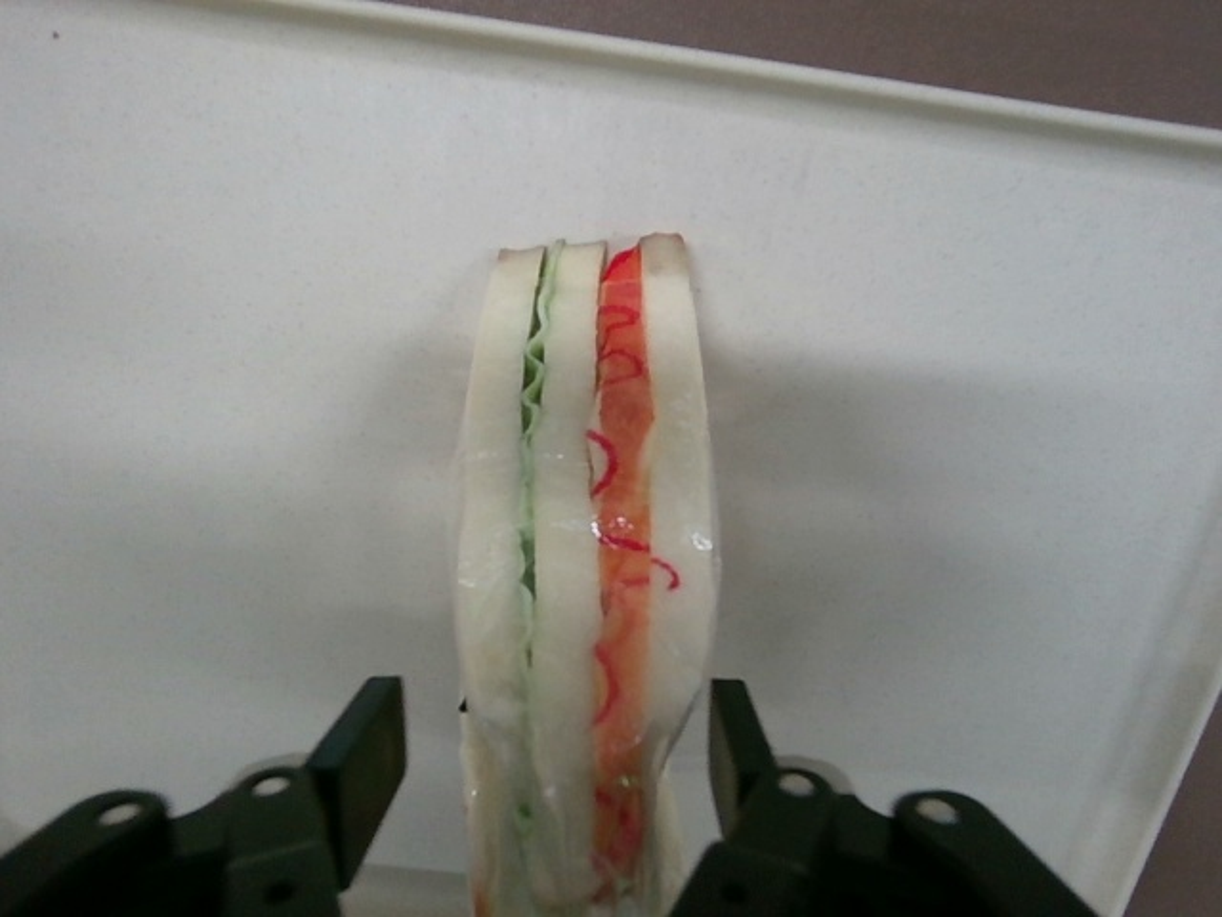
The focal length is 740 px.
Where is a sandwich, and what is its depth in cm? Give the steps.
Pixel: (583, 554)
Edge pixels: (457, 575), (718, 575)
Apparent span = 718 - 457 = 261 px
Actual span ≈ 4.8 cm
Depth = focal length × actual span / apparent span = 740 × 4.8 / 261 = 13.6 cm
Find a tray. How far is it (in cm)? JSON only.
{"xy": [230, 383], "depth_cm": 19.4}
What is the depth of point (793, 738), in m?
0.23
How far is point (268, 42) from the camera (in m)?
0.17
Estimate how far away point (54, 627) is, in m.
0.21
